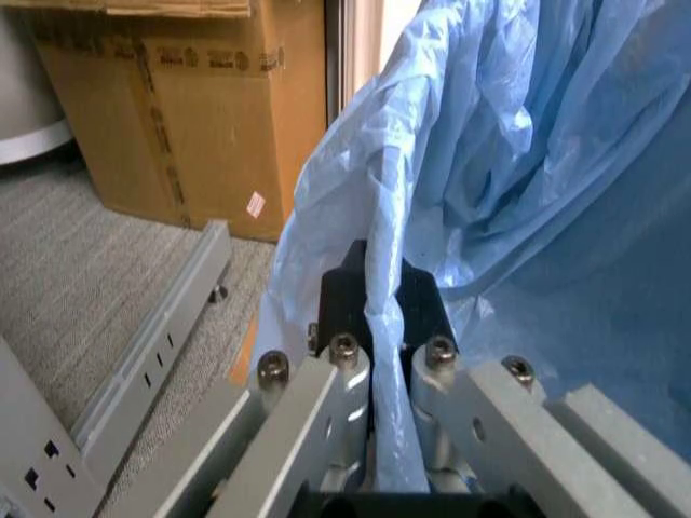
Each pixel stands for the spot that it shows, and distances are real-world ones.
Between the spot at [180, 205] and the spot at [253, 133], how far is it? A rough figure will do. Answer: Somewhere around 264 millimeters.
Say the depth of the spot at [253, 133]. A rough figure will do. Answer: Approximately 705 millimeters.
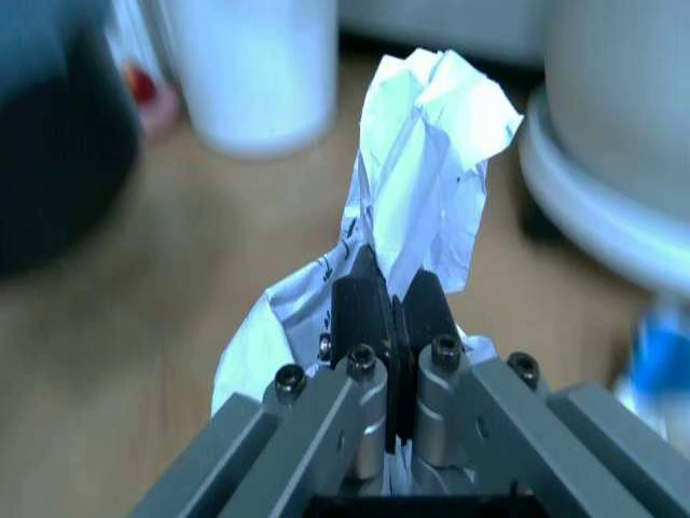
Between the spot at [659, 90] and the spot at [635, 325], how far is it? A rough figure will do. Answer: Somewhere around 212 millimeters.
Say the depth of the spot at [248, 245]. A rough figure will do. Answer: Approximately 543 millimeters.
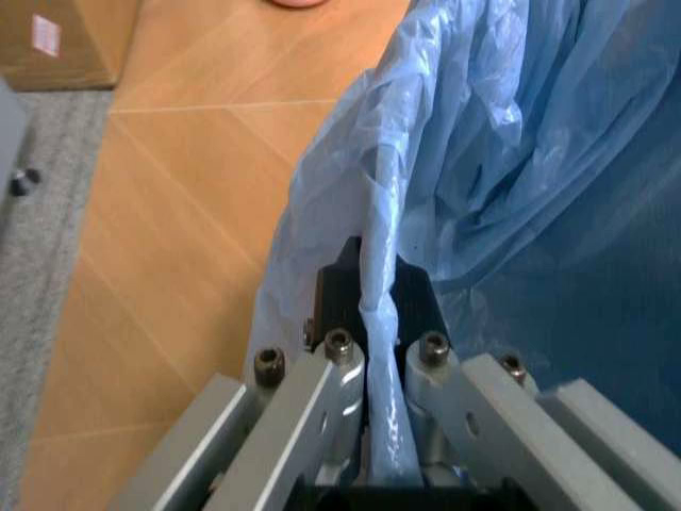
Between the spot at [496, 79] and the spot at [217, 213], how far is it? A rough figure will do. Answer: Somewhere around 444 millimeters.
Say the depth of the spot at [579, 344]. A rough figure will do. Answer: Approximately 217 millimeters.
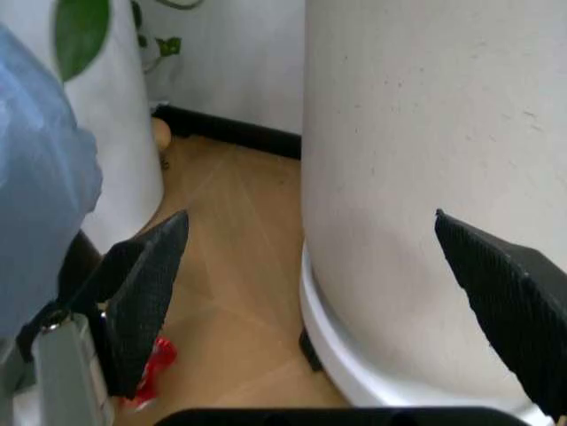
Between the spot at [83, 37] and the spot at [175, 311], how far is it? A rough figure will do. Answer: Somewhere around 367 millimeters.
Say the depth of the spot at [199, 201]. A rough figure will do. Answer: Approximately 772 millimeters.
